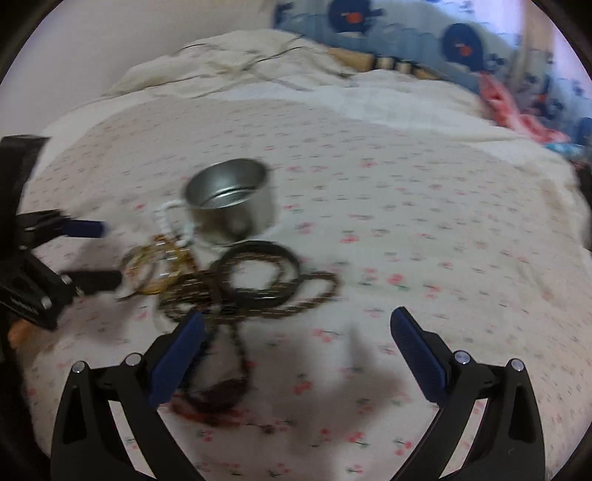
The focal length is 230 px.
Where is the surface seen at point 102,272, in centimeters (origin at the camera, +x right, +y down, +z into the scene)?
(-15.2, 1.9, 12.9)

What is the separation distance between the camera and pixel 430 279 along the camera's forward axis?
0.192m

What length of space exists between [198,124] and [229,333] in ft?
1.487

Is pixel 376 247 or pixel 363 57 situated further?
pixel 363 57

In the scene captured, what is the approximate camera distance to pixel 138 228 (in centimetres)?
23.2

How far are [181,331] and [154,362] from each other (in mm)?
22

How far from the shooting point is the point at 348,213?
25.0 cm

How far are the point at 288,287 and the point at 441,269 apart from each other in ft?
0.506

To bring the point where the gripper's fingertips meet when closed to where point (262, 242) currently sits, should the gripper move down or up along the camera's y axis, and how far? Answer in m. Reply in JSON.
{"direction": "up", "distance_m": 0.043}

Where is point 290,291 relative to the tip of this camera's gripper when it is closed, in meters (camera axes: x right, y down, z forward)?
(-0.006, 0.000, 0.060)

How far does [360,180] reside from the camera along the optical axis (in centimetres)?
28.6

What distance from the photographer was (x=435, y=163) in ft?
1.009

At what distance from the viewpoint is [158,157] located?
0.318 meters

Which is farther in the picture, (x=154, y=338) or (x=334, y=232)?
(x=334, y=232)

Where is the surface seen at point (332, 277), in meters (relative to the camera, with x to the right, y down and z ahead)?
(0.032, 0.026, 0.200)

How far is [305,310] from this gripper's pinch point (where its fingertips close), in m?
0.051

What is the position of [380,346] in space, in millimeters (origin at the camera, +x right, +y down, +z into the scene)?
(64, 75, 154)

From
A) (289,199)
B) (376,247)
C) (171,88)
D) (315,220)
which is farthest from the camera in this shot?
(171,88)

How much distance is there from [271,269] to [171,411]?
157mm

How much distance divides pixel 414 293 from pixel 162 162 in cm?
39.6

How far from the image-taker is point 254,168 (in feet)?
0.821

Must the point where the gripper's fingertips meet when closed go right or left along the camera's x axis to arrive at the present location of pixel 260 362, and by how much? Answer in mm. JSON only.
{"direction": "left", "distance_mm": 28}

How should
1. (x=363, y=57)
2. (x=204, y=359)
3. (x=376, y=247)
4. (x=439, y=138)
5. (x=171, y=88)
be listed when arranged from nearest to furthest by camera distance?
1. (x=204, y=359)
2. (x=376, y=247)
3. (x=439, y=138)
4. (x=171, y=88)
5. (x=363, y=57)

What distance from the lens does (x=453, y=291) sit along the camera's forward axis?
182 mm

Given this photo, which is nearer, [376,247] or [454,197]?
[376,247]

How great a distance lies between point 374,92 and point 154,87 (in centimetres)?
64.6

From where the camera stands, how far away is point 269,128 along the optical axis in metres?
0.368
